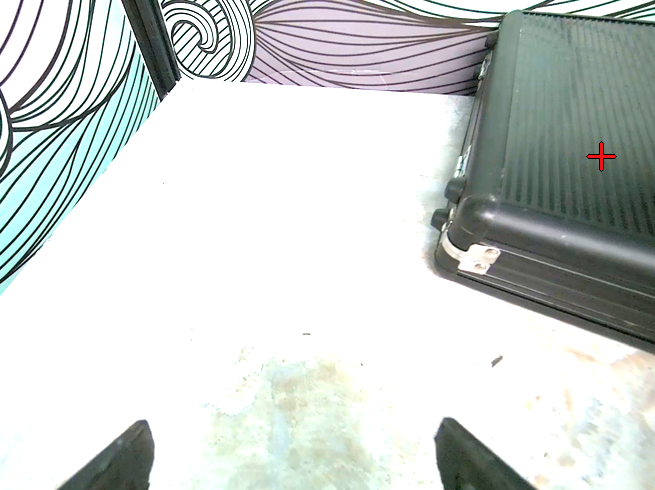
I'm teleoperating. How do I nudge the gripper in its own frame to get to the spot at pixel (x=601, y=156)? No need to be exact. Right by 18 cm, up by 6 cm, forward by 12 cm.
